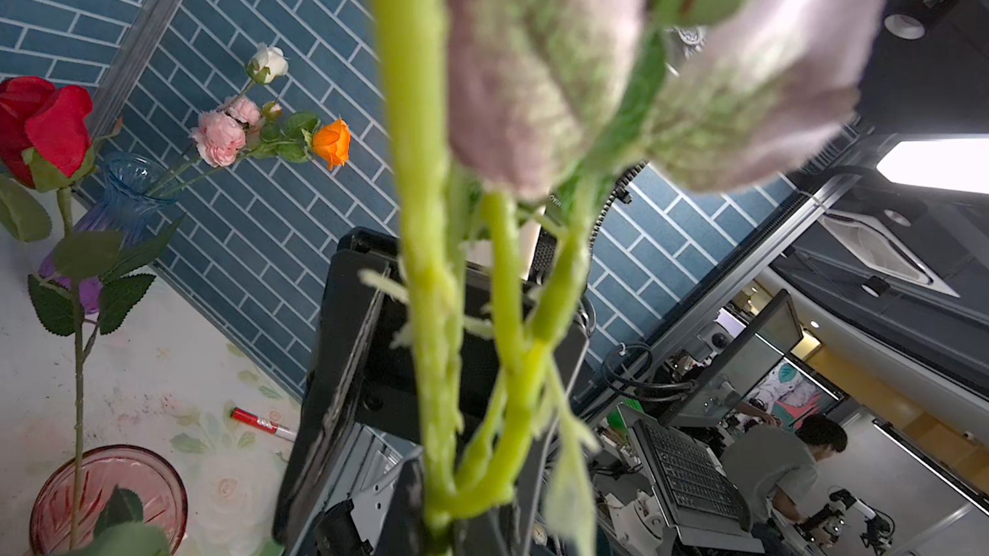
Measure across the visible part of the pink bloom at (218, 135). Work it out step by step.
True span ≈ 6.8 cm
Endpoints: (204, 160), (229, 117)
Span in the image = √((229 - 204)² + (160 - 117)²) = 50 px
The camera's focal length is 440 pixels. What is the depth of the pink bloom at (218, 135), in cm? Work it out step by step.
Depth = focal length · true span / span in the image = 440 · 6.8 / 50 = 59.8 cm
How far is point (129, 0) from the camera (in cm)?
75.8
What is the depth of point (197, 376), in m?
0.723
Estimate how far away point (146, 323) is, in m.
0.728
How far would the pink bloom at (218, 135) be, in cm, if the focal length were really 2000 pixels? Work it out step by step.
Depth = focal length · true span / span in the image = 2000 · 6.8 / 50 = 272.0 cm
